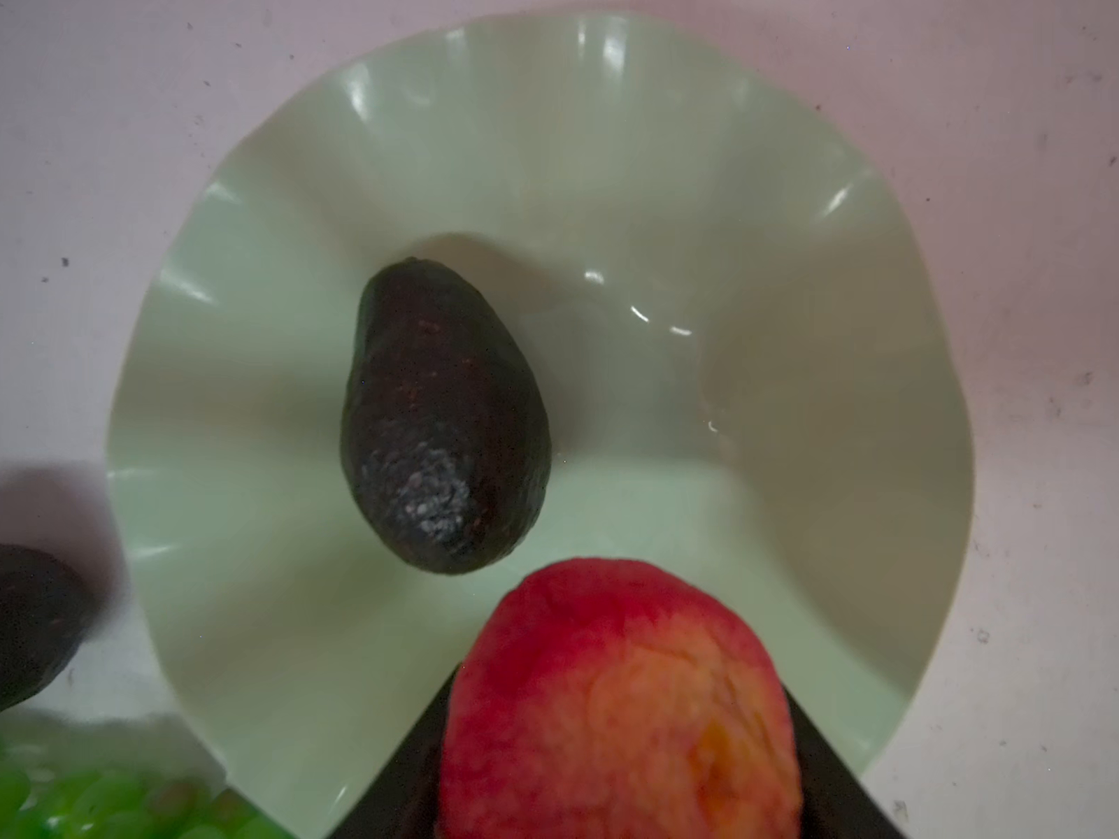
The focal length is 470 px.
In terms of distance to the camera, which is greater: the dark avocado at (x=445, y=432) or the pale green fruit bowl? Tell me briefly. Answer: the pale green fruit bowl
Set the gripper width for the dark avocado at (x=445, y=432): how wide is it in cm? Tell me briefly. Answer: Best guess: 5.8 cm.
